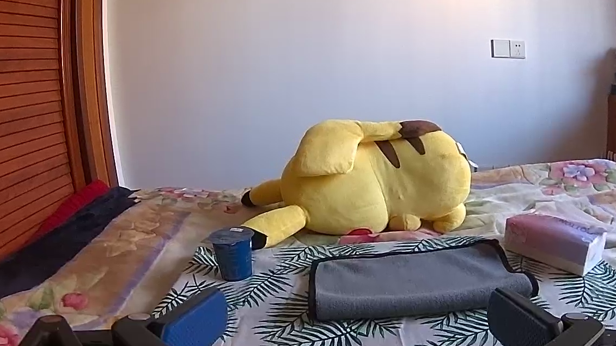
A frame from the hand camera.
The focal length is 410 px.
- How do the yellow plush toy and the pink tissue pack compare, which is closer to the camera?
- The pink tissue pack is in front.
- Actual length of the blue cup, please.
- 82 millimetres.
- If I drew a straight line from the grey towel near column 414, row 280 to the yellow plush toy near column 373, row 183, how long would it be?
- Approximately 283 millimetres.
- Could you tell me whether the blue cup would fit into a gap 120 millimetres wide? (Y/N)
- Y
